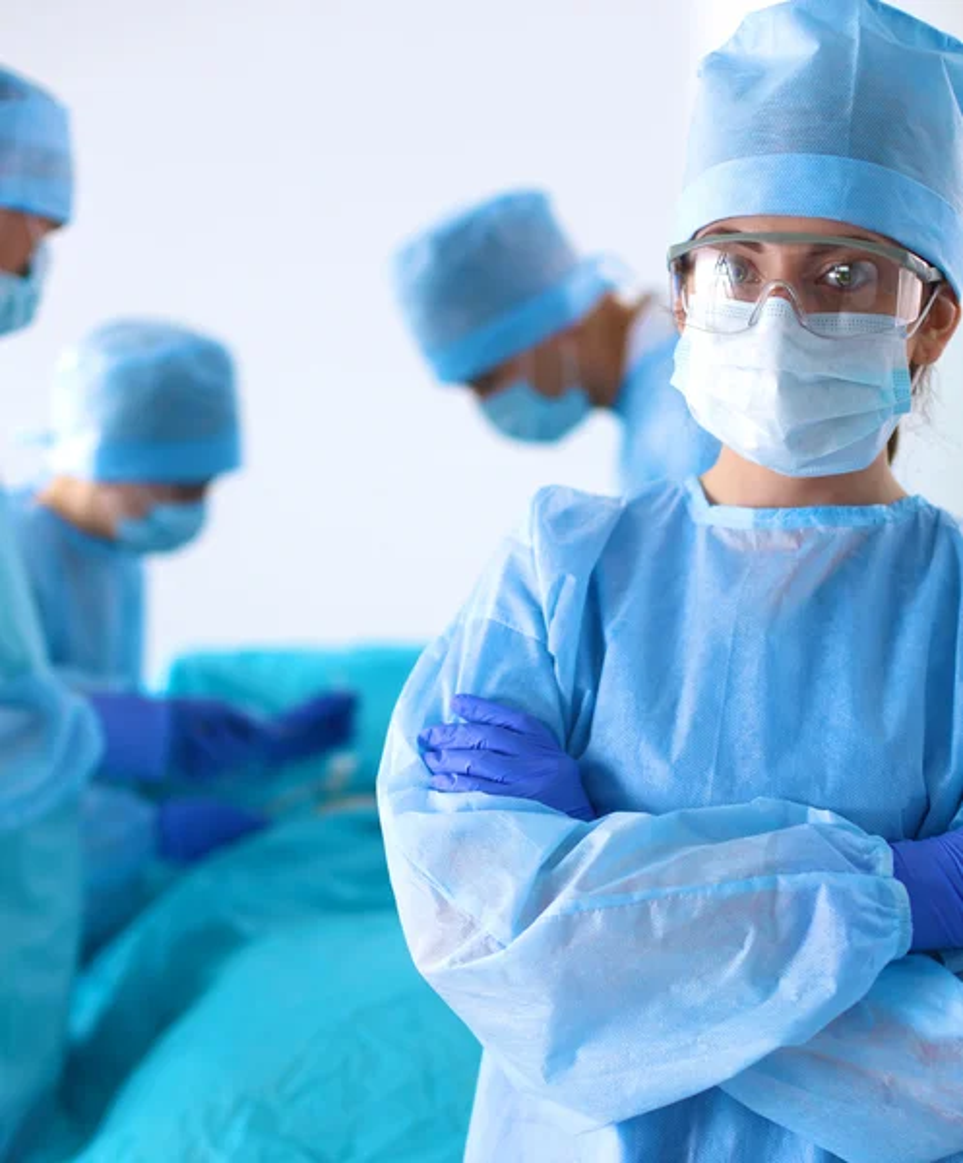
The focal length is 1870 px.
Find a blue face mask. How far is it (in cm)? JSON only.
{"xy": [535, 411], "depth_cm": 198.7}
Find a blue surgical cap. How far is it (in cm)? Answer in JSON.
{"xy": [495, 283], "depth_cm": 197.7}
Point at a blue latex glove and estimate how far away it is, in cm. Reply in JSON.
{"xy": [210, 735], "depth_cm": 212.5}
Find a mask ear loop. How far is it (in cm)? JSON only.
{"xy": [917, 326], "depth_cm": 123.1}
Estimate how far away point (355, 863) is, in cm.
198.8
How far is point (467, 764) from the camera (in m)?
1.175
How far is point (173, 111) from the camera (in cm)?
233.2
